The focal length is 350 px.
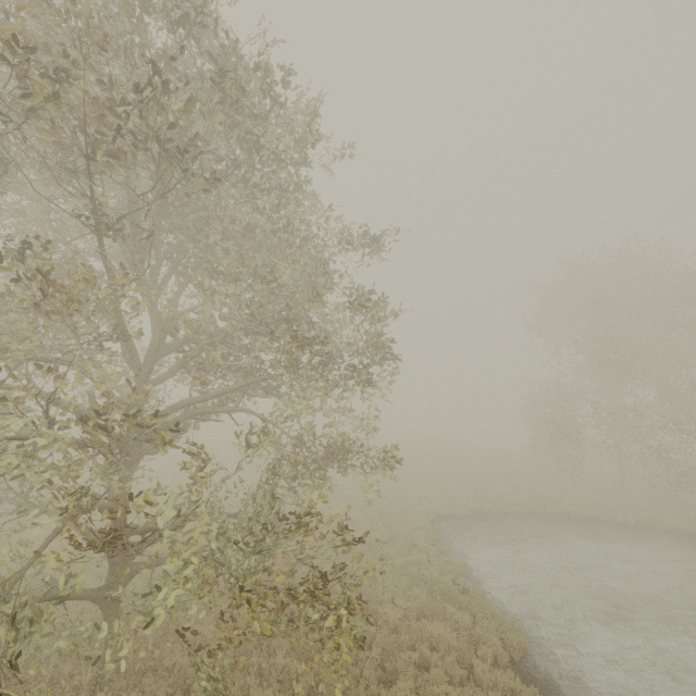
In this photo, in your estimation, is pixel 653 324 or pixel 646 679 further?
pixel 653 324

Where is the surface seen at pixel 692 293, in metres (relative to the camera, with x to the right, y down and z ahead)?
(20.96, -3.34, 21.19)

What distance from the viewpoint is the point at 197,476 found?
601 cm

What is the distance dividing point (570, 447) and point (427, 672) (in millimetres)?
20168

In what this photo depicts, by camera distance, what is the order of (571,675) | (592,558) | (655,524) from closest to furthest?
(571,675)
(592,558)
(655,524)

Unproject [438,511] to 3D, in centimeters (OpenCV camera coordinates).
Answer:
(496, 894, 1902)

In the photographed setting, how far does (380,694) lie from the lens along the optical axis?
7.58 m

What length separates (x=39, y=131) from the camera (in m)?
4.30

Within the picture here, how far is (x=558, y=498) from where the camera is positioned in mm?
21922

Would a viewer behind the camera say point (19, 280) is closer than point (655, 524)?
Yes

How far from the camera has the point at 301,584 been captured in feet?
18.6

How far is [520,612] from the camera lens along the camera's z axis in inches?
431

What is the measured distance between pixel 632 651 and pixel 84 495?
1402 centimetres

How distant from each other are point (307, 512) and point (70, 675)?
6874mm

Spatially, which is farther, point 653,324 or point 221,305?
point 653,324

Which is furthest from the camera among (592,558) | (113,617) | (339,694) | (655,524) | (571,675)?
(655,524)

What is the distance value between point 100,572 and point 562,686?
13212 mm

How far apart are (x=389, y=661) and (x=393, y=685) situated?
3.45 feet

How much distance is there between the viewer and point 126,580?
7242 millimetres

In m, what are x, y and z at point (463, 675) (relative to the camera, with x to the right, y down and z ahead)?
(2.65, 7.51, 7.97)

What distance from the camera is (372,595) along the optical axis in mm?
10711
